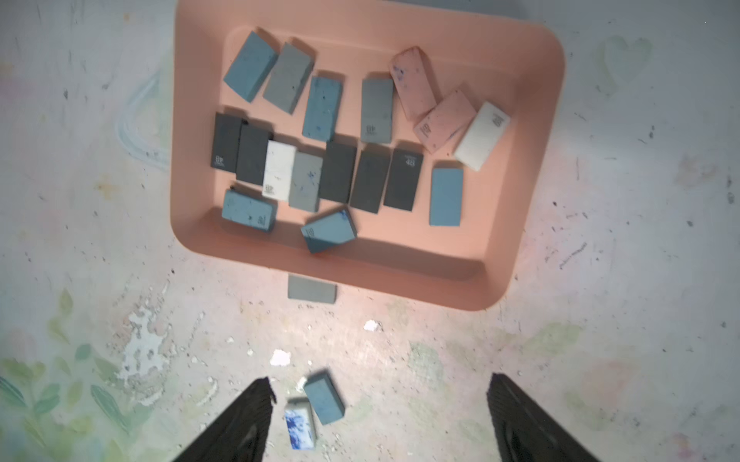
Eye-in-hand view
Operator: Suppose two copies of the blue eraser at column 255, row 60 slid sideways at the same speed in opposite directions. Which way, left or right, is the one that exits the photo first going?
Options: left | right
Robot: left
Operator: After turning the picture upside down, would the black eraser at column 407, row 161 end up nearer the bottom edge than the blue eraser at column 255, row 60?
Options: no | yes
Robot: no
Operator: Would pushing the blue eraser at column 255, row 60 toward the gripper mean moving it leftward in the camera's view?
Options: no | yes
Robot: no
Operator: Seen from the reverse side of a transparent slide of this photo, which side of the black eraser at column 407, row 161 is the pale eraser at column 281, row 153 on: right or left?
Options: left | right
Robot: right
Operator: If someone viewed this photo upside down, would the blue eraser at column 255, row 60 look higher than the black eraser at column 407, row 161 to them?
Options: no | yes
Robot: no
